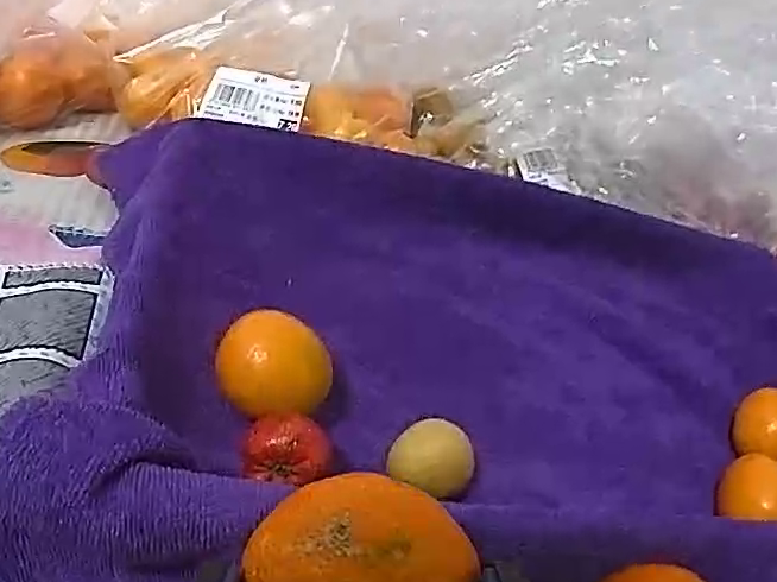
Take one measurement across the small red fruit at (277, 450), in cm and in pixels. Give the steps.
Actual size ≈ 2.3 cm
Opposite edges: (242, 450), (332, 450)
Apparent size = 332 − 242 = 90 px
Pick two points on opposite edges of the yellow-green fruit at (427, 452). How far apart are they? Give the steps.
Actual size ≈ 2.3 cm
Opposite edges: (397, 439), (473, 473)
Apparent size = √((473 − 397)² + (473 − 439)²) = 83 px
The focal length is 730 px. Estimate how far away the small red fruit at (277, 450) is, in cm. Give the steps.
Distance = focal length × actual size / apparent size = 730 × 2.3 / 90 = 18.7 cm
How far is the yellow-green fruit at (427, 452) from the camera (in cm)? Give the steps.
Distance = focal length × actual size / apparent size = 730 × 2.3 / 83 = 20.2 cm
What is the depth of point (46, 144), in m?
0.319
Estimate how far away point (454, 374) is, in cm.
26.1
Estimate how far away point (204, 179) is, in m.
0.271
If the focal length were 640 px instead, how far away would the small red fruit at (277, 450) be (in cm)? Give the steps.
Distance = focal length × actual size / apparent size = 640 × 2.3 / 90 = 16.4 cm
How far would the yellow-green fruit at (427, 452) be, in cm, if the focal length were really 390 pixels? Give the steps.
Distance = focal length × actual size / apparent size = 390 × 2.3 / 83 = 10.8 cm
